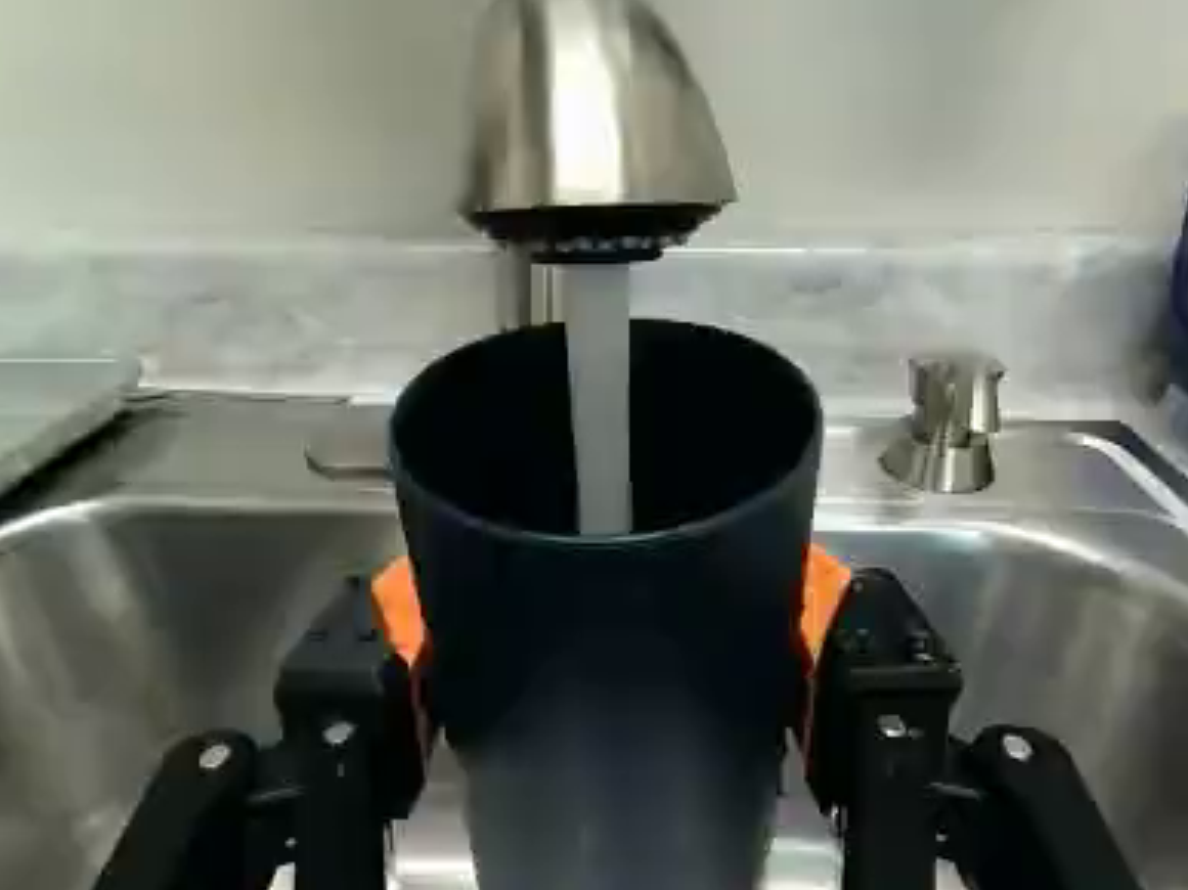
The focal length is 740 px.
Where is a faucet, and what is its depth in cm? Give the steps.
Position in the image: (937, 452)
Edge pixels: (934, 489), (951, 355)
Size in pixels = √((951 - 934)² + (489 - 355)²) = 135 px
Physical size ≈ 6.3 cm
Distance = focal length × physical size / size in pixels = 740 × 6.3 / 135 = 34.5 cm
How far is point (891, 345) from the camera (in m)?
0.425
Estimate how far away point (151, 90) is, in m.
0.425
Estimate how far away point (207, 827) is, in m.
0.109
